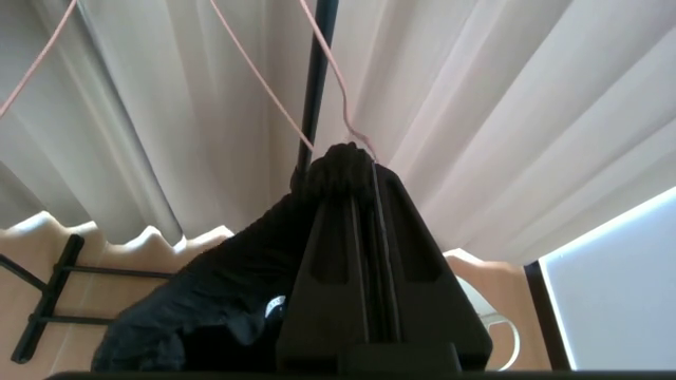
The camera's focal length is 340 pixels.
Question: The surface at (518, 121) — depth in inches? Use a full sentence.
Answer: Measured from the camera, the surface at (518, 121) is 27.6 inches away.

Question: What's the camera depth reading for the surface at (424, 186) in inches? Use a full sentence.
Answer: The surface at (424, 186) appears at a camera distance of 37.1 inches.

Question: Need to know how much deeper the surface at (98, 171) is than the surface at (465, 125). Report lengths in inches. Use a full sentence.
Answer: Subtracting the depth of the surface at (465, 125) from that of the surface at (98, 171) gives 8.1 inches.

Question: Between the surface at (465, 125) and the surface at (632, 228), what's the distance in inches? Use a full sentence.
Answer: The surface at (465, 125) and the surface at (632, 228) sit about 29.0 inches from each other.

Question: The surface at (280, 81) or the surface at (604, 254): which one is nearer the camera? Use a full sentence.
Answer: Of the surface at (280, 81) and the surface at (604, 254), nearest the camera position is the surface at (280, 81).

Question: The surface at (632, 228) — depth in inches? Use a full sentence.
Answer: From the viewpoint of this photo, the surface at (632, 228) is 40.6 inches away.

